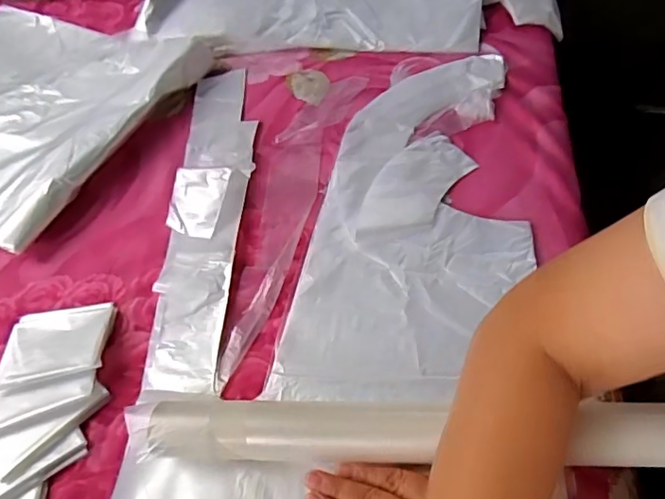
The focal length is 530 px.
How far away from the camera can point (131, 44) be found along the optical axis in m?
0.68

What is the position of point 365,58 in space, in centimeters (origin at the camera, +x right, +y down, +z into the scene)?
(4.2, -21.9, 62.4)

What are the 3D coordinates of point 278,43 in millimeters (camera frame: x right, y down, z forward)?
(-59, -241, 651)

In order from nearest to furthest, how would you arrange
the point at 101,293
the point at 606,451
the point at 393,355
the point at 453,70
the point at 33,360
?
the point at 606,451
the point at 393,355
the point at 33,360
the point at 101,293
the point at 453,70

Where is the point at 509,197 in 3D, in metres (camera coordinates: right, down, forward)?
(0.164, -0.047, 0.471)

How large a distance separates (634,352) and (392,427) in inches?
6.44

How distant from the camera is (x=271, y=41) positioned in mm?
655

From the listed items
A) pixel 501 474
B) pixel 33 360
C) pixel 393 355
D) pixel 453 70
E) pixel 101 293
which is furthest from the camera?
pixel 453 70

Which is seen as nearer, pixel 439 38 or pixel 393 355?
pixel 393 355

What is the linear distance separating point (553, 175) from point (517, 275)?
122 millimetres

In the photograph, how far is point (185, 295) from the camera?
46.6 centimetres

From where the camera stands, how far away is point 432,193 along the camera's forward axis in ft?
1.58

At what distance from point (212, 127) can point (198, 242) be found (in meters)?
0.16

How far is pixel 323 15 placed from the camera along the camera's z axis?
2.121ft

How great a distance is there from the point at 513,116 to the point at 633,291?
1.114 feet

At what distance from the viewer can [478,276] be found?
422mm

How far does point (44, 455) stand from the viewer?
15.72 inches

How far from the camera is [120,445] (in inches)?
15.81

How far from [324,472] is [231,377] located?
0.12m

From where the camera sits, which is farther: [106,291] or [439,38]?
[439,38]

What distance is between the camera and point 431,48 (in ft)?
1.99

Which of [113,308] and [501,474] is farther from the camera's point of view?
[113,308]

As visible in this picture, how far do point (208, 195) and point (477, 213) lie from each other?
0.810 feet
